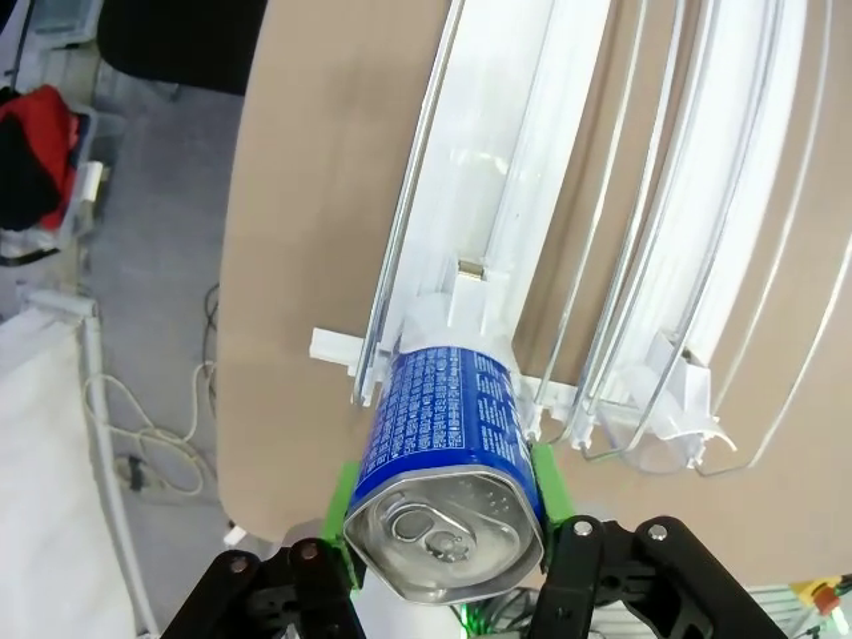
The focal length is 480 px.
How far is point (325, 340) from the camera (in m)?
0.250
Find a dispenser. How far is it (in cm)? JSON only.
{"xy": [639, 240], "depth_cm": 22.4}
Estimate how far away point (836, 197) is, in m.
0.210
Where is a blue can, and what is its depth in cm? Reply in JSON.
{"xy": [450, 459], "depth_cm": 11.2}
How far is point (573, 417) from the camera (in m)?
0.258
